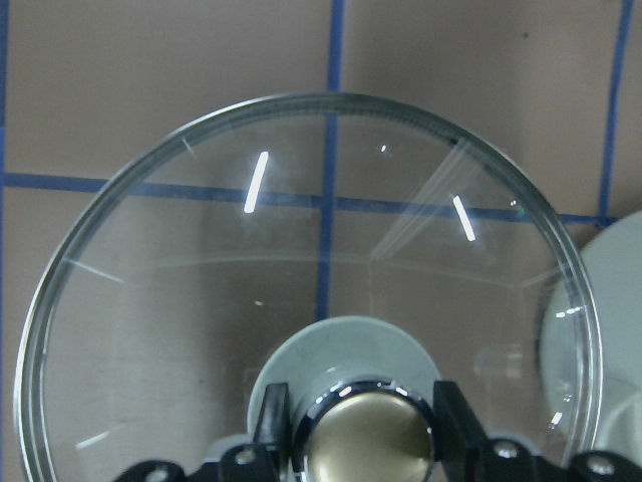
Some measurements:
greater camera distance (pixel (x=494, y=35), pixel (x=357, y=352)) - pixel (x=494, y=35)
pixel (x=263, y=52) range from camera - 35.1cm
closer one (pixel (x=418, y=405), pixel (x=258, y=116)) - pixel (x=418, y=405)
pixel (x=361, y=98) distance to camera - 20.9cm
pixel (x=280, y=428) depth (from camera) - 13.2cm
